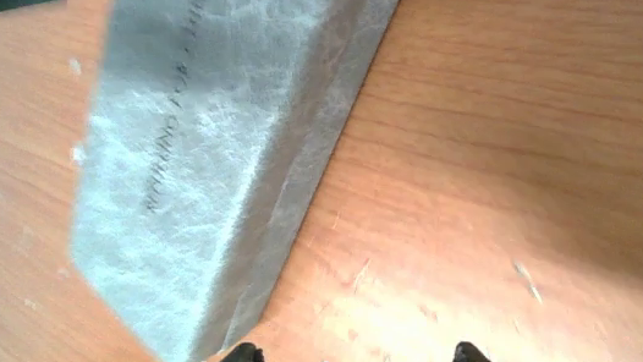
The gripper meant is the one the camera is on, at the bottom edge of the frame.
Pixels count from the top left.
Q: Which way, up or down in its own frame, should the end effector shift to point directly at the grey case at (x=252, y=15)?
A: Up
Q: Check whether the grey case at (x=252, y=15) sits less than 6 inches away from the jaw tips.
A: Yes
